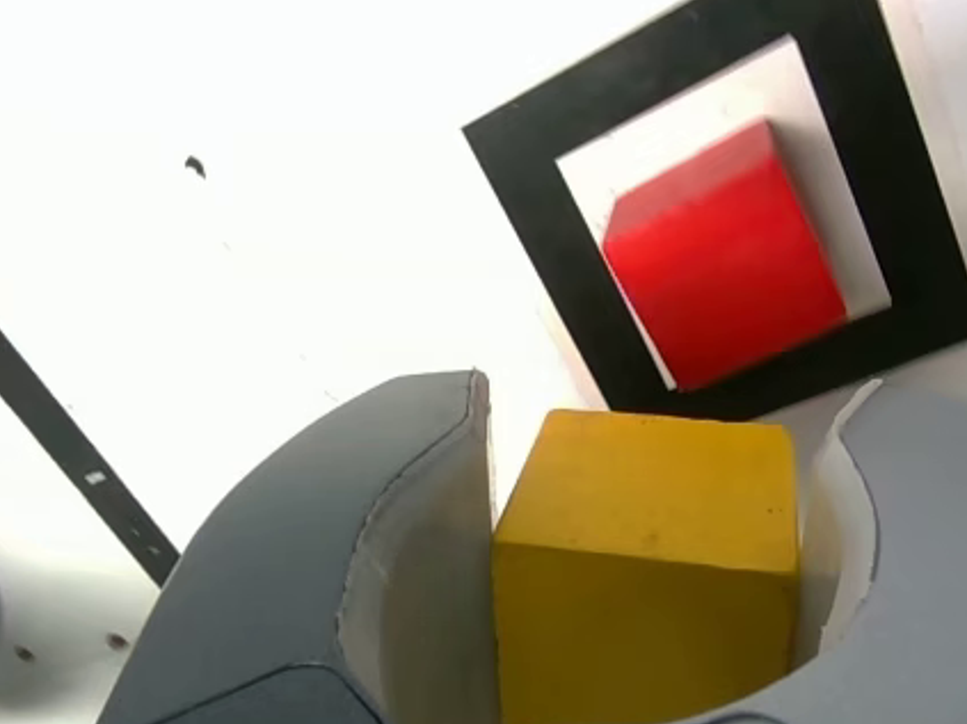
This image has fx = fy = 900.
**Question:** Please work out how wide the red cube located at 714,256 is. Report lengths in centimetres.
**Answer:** Just about 3.9 centimetres.

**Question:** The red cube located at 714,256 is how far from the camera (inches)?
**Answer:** The depth is 7.5 inches.

